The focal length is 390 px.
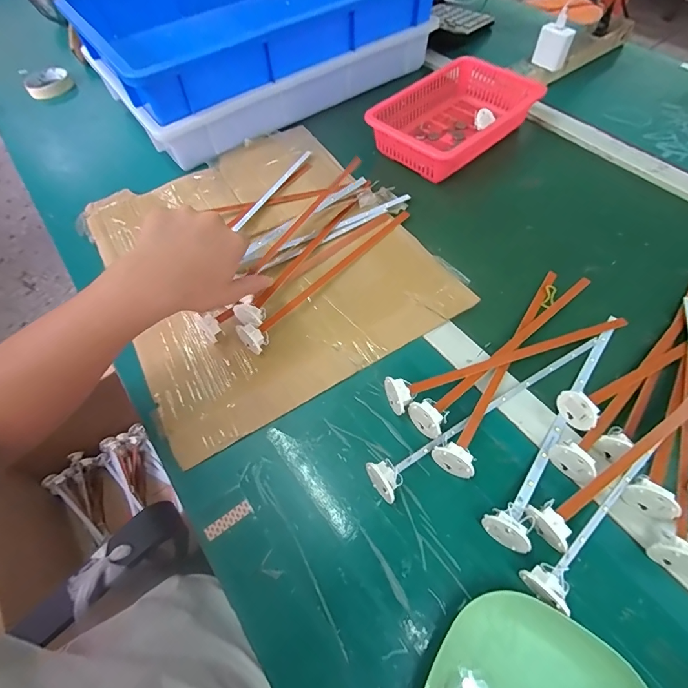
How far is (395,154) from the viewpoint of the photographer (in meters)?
0.605

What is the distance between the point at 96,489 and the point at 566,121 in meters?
1.482

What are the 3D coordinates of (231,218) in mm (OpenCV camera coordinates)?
(-158, -177, 544)

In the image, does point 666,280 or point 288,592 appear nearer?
point 288,592

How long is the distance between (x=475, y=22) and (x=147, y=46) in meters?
0.672

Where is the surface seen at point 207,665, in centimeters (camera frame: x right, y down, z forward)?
(-13.8, 32.6, 39.3)

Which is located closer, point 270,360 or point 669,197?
point 270,360

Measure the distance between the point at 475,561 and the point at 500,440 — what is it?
11.0 cm

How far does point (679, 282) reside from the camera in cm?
47.5

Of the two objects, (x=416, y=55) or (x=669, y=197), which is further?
(x=416, y=55)

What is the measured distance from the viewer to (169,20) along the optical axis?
0.791m

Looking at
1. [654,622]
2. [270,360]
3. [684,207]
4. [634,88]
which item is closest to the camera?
[654,622]

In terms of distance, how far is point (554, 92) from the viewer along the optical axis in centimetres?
75.1

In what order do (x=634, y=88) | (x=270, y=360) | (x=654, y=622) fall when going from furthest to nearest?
(x=634, y=88), (x=270, y=360), (x=654, y=622)

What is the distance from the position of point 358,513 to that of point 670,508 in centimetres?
25.5

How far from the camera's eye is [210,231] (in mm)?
347

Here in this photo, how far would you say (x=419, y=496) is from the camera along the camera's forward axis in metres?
0.362

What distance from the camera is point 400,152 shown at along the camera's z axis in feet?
1.951

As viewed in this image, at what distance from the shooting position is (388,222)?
0.542m

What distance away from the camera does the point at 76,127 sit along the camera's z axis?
85.9 centimetres

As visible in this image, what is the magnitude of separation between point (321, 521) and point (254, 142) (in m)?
0.596

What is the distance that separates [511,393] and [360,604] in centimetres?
24.1

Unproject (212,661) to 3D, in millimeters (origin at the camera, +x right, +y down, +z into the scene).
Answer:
(-135, 326, 398)
